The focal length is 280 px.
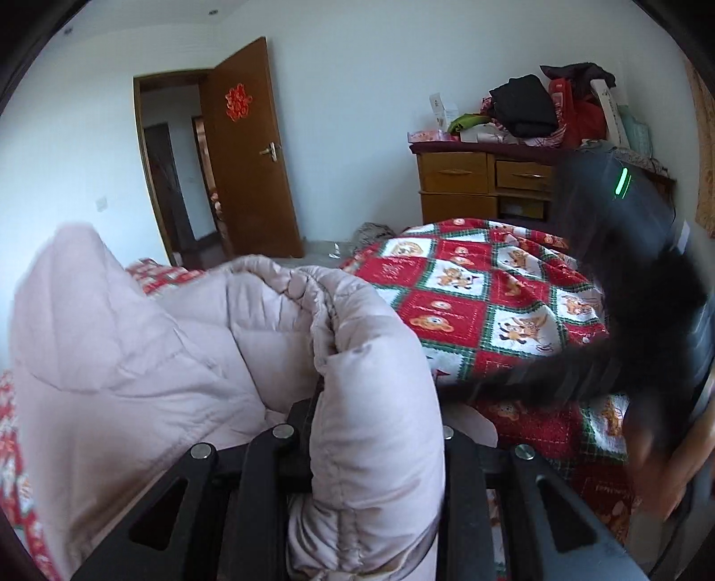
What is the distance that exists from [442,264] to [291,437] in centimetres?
34.8

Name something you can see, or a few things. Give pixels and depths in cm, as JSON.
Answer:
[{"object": "open brown door", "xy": [250, 147], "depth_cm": 187.1}, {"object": "wooden dresser", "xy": [483, 188], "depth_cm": 99.4}]

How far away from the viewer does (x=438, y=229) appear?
50.0 centimetres

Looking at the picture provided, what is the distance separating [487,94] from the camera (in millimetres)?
1064

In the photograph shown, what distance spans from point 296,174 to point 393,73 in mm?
1097

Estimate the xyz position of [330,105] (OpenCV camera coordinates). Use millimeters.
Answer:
(-211, -1406, 1540)

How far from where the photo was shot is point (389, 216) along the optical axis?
1809 millimetres

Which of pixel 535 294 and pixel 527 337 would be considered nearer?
pixel 527 337

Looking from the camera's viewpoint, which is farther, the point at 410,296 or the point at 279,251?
the point at 279,251

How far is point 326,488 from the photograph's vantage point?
6.2 centimetres

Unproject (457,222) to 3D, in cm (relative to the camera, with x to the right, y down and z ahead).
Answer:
(19.0, -16.6, 50.0)

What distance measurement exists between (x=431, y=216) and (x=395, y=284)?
0.963 metres

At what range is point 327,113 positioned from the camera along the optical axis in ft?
5.180

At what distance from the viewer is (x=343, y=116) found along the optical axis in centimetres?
154.8

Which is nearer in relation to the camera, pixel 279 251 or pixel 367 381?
pixel 367 381

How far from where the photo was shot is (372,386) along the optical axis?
7.1 centimetres

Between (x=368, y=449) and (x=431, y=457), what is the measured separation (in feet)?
0.062

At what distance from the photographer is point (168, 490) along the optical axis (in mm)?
50
